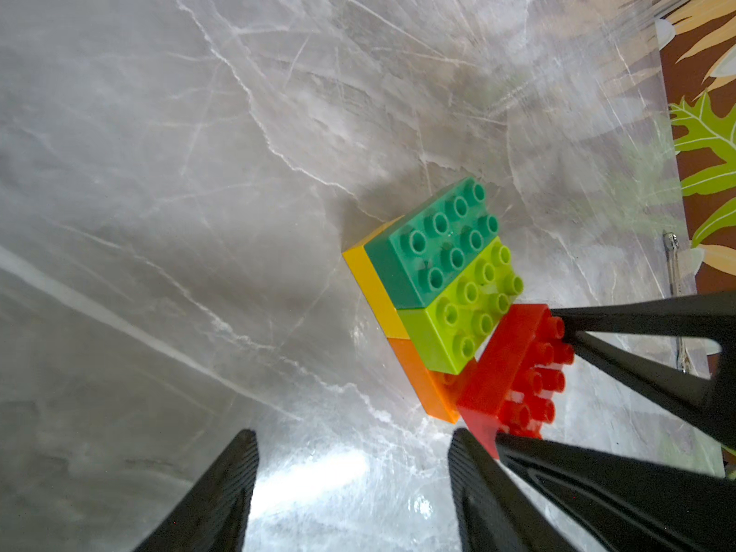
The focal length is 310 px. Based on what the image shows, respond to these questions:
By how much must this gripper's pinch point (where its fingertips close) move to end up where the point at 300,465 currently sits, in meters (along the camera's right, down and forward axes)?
(-0.024, 0.026, 0.036)

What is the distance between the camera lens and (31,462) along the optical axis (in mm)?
86

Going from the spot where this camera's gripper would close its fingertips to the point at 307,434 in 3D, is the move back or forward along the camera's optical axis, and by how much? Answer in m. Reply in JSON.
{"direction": "forward", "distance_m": 0.039}

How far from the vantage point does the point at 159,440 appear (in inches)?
4.11

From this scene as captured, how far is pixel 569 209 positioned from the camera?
295mm

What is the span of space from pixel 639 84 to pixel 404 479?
59.2 cm

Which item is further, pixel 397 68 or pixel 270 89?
pixel 397 68

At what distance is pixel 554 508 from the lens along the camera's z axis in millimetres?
230

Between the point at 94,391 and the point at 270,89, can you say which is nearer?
the point at 94,391

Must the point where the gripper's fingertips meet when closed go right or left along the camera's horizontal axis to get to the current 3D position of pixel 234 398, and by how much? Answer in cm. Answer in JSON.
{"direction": "left", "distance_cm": 4.8}

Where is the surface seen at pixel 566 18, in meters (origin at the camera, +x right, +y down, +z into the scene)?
(0.211, -0.258, 0.340)

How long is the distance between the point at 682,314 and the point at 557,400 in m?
0.154

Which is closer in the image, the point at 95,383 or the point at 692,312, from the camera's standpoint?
the point at 95,383

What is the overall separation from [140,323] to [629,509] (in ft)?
0.521

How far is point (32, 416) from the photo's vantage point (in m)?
0.087

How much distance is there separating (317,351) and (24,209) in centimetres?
11.0

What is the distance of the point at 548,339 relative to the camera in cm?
15.0

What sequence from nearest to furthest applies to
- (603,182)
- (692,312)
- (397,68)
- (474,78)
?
(692,312) → (397,68) → (474,78) → (603,182)

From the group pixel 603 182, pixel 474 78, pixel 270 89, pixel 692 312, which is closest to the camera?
pixel 692 312

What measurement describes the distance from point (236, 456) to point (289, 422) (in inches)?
2.07

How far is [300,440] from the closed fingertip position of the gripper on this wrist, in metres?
0.047

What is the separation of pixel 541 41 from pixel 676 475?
1.134 feet

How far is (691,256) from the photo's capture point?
55.3 centimetres

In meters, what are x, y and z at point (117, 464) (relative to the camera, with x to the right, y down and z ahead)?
(-0.082, 0.058, 0.097)

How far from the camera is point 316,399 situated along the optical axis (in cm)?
13.8

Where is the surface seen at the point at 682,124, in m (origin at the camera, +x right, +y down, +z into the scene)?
(0.547, -0.248, 0.567)

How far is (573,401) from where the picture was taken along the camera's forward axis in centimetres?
26.2
